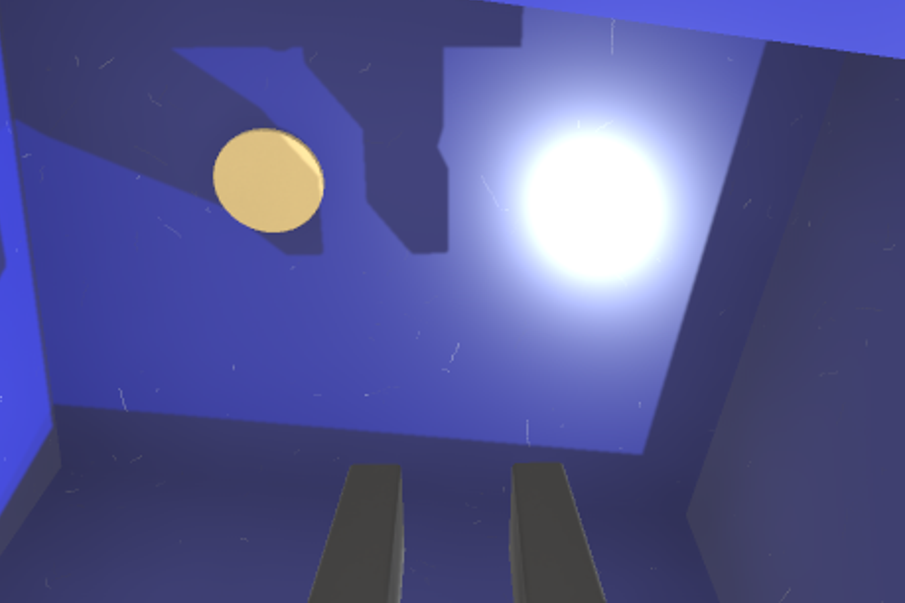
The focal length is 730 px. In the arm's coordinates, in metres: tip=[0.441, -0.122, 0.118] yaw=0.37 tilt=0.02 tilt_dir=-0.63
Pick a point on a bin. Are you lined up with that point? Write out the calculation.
Bin: pixel (464, 259)
Where the gripper would land: (453, 309)
Gap right in the picture: about 0.002 m
Gap up in the picture: about 0.013 m
Picture right, in the arm's axes = (cos(yaw), sin(yaw)) = (cos(0.37), sin(0.37)) = (0.932, 0.362)
Picture up, in the arm's axes = (-sin(yaw), cos(yaw)) = (-0.362, 0.932)
Move = gap right * picture right + gap up * picture up = 0.002 * (0.932, 0.362) + 0.013 * (-0.362, 0.932) = (-0.003, 0.013) m
New position = tip + move = (0.441, -0.122) + (-0.003, 0.013) = (0.438, -0.109) m
Distance to move = sqrt((-0.003)^2 + 0.013^2) = 0.013 m
Lined up (within 0.02 m)? 0.013 < 0.02, so yes
